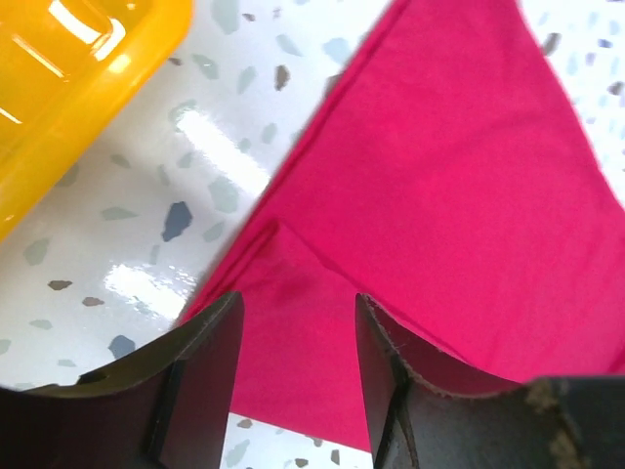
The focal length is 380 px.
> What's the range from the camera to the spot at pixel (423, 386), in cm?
I'd estimate 6.4 centimetres.
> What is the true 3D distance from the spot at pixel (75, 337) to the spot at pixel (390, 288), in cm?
I get 19.1 centimetres.
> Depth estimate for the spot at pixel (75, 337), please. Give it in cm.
Looks like 18.6 centimetres.
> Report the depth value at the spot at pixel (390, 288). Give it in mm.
Roughly 271 millimetres from the viewpoint.
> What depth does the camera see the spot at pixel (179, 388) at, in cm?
Its depth is about 7.6 centimetres.
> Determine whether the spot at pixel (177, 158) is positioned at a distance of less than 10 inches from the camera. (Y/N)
Y
